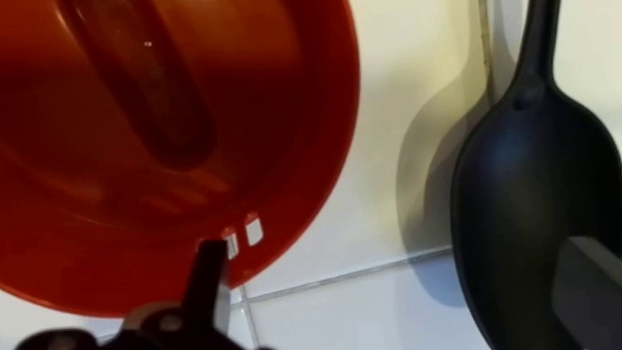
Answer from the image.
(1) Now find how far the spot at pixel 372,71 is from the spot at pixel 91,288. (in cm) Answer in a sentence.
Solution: The vector from the spot at pixel 91,288 to the spot at pixel 372,71 has a length of 12.5 cm.
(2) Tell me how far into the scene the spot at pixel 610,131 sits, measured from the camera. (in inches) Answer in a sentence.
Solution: In camera coordinates, the spot at pixel 610,131 has a depth of 10.0 in.
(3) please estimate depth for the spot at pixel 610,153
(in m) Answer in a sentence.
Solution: The range from the camera to the spot at pixel 610,153 is 0.230 m.
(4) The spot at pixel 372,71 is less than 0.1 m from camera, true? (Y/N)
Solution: N
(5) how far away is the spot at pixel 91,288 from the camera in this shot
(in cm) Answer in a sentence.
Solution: The z-distance from the camera to the spot at pixel 91,288 is 19.9 cm.
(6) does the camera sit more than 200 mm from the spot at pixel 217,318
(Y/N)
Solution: N
